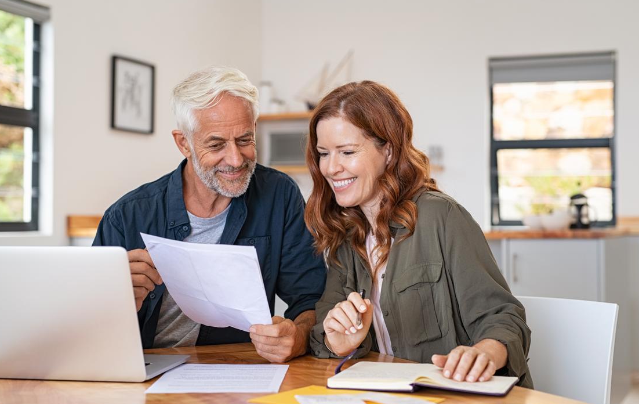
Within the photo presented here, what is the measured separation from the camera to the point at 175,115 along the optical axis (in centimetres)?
191

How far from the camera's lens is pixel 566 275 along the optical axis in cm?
375

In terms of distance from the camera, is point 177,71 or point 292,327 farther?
point 177,71

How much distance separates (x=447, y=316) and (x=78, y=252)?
82 cm

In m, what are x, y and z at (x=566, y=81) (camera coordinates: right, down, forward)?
(1.80, -0.88, 5.20)

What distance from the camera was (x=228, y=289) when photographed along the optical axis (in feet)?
4.31

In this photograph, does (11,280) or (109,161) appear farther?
(109,161)

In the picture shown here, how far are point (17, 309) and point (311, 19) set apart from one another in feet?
16.0

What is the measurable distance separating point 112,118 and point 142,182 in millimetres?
461

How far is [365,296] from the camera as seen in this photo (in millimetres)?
1694

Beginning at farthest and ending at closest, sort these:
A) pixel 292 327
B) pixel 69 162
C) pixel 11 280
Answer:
pixel 69 162 → pixel 292 327 → pixel 11 280

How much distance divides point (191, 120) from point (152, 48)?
282 cm

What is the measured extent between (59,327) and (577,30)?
475 cm

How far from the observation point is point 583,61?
16.9 ft

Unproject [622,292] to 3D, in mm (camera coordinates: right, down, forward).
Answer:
(1759, 524, 4131)

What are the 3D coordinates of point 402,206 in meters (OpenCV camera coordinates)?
(0.20, 0.01, 1.67)

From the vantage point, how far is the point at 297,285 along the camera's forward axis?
6.18 ft

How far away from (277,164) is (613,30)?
262cm

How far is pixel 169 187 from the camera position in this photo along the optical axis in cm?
190

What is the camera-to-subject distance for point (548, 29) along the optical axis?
517cm

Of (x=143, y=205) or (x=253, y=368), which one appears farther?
(x=143, y=205)

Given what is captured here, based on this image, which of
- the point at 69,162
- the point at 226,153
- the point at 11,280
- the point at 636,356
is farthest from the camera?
the point at 636,356

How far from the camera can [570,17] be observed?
5120mm
